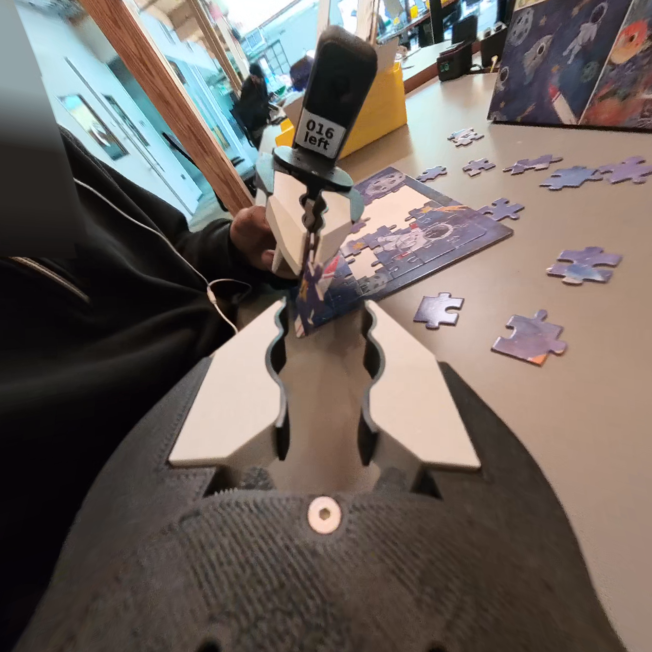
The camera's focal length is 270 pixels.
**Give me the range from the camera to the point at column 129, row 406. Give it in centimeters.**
Around 21.3 centimetres.

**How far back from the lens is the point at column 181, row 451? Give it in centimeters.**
Around 6.4 centimetres.

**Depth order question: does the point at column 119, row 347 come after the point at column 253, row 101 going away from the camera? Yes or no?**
No.

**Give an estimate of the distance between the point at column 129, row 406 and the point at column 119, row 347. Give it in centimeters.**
Around 5.5 centimetres.

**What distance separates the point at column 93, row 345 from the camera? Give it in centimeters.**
Around 22.6 centimetres.

